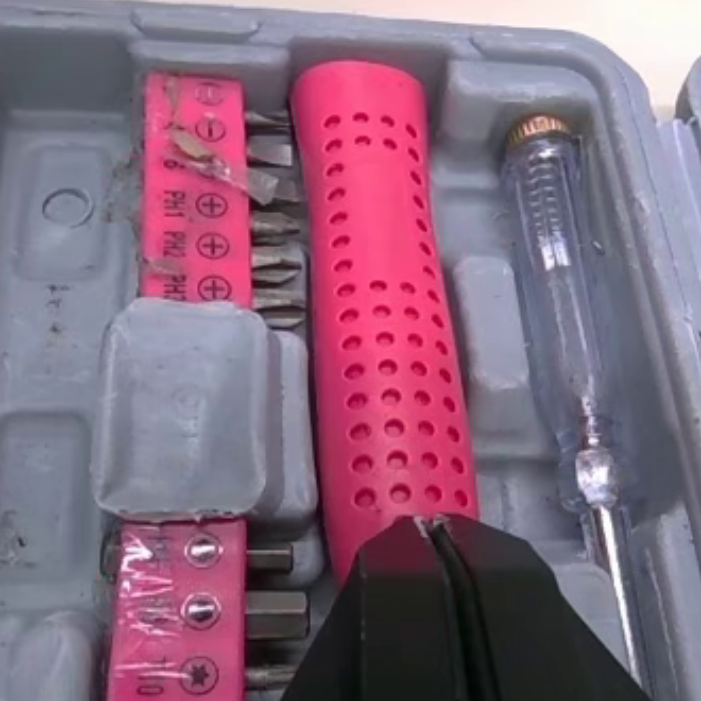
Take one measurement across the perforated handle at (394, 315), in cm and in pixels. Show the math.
Real size ≈ 2.0 cm
Edge pixels: (313, 324), (448, 310)
Size in the image = √((448 - 313)² + (324 - 310)²) = 136 px
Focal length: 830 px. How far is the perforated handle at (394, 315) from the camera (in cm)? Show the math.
Distance = focal length · real size / size in the image = 830 · 2.0 / 136 = 12.2 cm
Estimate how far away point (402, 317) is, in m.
0.12
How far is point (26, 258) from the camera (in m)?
0.13
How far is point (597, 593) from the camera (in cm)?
10.7
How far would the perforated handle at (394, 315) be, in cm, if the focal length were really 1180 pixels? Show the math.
Distance = focal length · real size / size in the image = 1180 · 2.0 / 136 = 17.4 cm
